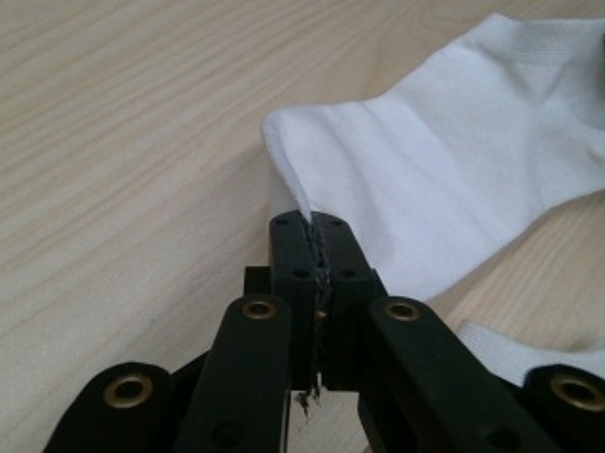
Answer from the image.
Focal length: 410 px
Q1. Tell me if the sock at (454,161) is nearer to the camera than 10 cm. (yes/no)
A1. No

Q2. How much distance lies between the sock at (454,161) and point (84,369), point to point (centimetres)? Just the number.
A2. 15.6

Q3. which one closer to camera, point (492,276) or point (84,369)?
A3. point (84,369)

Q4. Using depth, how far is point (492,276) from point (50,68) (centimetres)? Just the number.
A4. 20.6

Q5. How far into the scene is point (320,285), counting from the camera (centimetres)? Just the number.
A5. 8.2

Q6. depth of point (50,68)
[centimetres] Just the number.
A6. 17.4

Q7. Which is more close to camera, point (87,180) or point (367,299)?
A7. point (367,299)

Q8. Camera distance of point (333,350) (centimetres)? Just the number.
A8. 7.9

